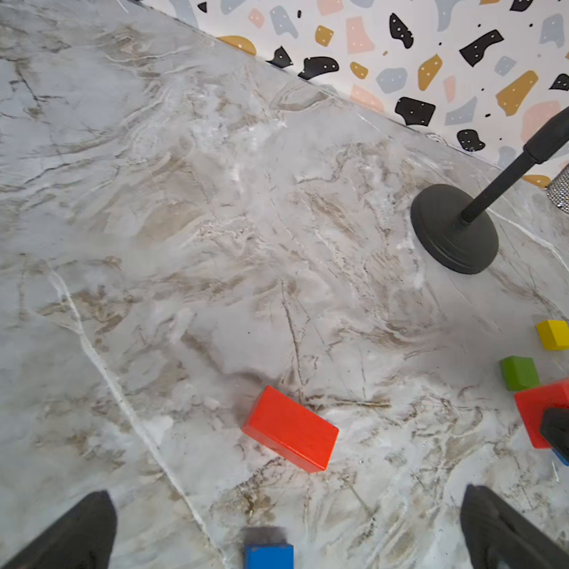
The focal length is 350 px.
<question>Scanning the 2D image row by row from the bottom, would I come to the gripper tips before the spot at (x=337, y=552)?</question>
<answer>no</answer>
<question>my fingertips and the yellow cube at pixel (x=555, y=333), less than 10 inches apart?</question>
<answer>no</answer>
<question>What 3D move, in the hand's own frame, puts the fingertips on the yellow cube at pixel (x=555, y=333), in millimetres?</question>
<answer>right 299 millimetres, then down 108 millimetres, then forward 276 millimetres</answer>
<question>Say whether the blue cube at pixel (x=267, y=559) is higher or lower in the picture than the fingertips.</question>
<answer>lower</answer>
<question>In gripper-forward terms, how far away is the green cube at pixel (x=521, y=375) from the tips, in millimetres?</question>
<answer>about 223 millimetres</answer>
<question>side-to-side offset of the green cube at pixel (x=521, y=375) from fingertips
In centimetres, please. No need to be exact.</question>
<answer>right 23 centimetres</answer>
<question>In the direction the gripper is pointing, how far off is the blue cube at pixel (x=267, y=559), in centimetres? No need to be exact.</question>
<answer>about 7 centimetres</answer>
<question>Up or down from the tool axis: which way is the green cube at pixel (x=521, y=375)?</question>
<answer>down</answer>
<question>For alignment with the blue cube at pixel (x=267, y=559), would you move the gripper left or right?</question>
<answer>left</answer>
